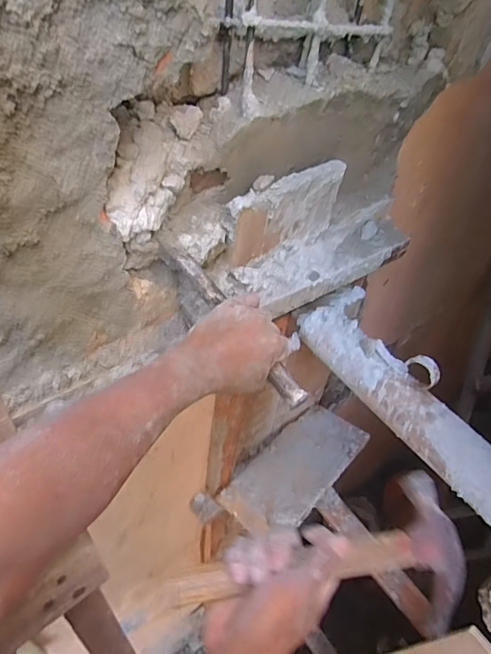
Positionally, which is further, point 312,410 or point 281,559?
point 312,410

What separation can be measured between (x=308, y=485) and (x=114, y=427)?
78.0cm

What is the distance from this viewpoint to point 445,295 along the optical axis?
1.407m

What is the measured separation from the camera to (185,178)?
526 millimetres

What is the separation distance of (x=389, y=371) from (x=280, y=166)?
322 millimetres

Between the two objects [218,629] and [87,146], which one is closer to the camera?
[218,629]

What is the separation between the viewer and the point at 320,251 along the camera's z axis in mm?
681

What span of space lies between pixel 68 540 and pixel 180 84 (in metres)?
0.521

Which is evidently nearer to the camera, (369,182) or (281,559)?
(281,559)

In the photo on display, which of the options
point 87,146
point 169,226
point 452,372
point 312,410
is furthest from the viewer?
point 452,372

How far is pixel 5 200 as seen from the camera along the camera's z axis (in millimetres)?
372

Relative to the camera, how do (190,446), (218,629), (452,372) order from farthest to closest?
1. (452,372)
2. (190,446)
3. (218,629)

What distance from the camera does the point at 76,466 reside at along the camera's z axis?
269mm

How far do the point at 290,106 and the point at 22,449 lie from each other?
47.5 centimetres

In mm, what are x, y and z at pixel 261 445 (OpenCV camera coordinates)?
(43, 308, 1131)

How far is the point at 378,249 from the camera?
0.729 meters

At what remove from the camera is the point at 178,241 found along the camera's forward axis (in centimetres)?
54.2

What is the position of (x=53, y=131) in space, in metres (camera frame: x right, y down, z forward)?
(-0.161, -0.164, 0.364)

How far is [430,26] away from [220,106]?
0.401 metres

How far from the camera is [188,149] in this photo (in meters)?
0.518

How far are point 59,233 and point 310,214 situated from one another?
1.154 ft

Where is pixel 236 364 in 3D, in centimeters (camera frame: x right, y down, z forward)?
(-0.9, 3.7, 42.5)

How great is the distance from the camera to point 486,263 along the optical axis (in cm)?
145.3
